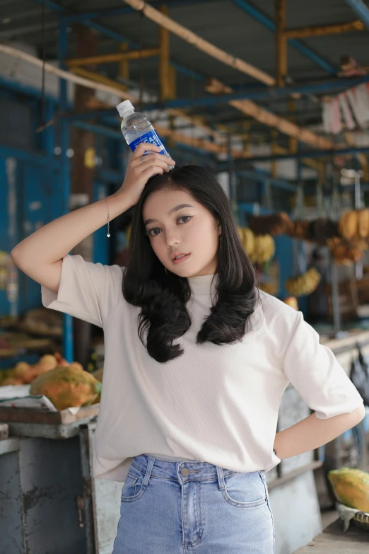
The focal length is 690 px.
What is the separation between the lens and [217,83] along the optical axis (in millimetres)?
5121

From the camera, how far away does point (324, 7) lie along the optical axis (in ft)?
19.5

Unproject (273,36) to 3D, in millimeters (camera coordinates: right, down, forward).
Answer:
(856, -2320, 6648)

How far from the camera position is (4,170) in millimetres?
7281

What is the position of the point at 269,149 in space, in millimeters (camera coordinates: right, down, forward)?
(1681, -2512, 13594)

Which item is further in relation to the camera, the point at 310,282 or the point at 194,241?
the point at 310,282

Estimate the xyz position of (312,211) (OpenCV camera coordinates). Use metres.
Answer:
(2.50, -1.27, 13.44)

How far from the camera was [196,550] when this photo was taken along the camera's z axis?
5.52 ft

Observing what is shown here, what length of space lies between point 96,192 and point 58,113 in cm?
348

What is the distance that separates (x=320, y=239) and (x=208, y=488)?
5339 millimetres

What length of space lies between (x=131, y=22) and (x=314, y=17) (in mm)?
1671

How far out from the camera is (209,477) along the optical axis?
171 cm

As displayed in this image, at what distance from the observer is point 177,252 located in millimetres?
1792

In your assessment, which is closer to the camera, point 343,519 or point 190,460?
point 190,460

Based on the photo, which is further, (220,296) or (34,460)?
(34,460)

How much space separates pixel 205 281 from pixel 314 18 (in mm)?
5123

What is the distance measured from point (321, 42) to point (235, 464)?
5964 mm

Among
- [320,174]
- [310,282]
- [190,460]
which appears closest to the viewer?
[190,460]

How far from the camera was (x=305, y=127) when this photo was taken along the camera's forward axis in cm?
1005

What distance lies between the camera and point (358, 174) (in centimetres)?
723

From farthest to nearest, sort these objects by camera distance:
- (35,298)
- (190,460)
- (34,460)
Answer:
(35,298) > (34,460) > (190,460)

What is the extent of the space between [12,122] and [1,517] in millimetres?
5343

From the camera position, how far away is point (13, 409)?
290cm
